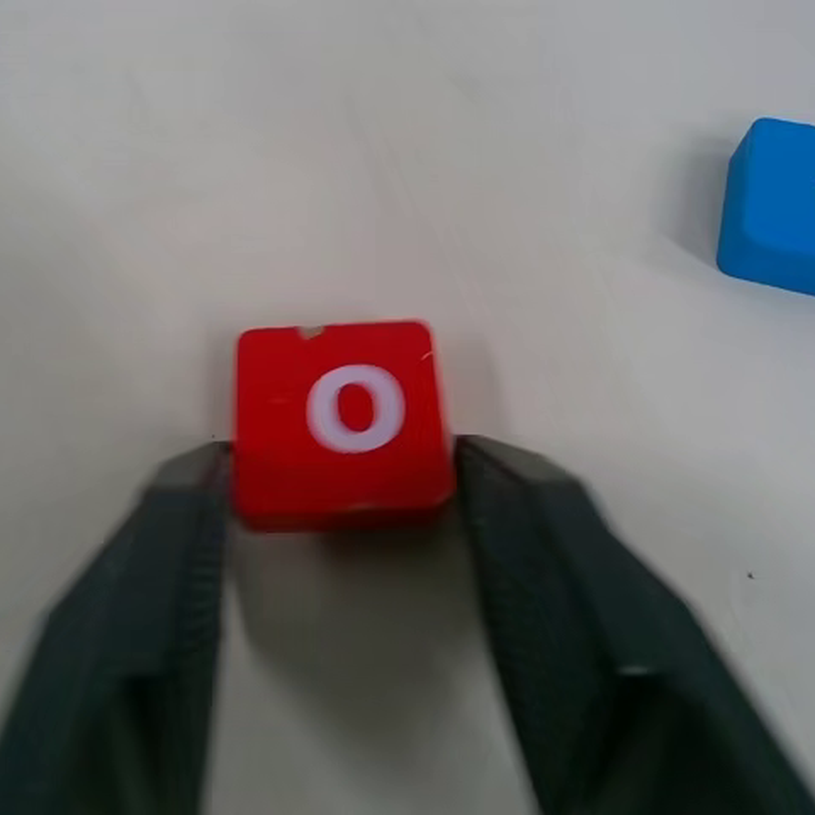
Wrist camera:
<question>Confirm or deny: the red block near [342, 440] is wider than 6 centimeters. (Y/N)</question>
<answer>N</answer>
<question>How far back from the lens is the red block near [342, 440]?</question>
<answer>Approx. 9.9 centimeters</answer>
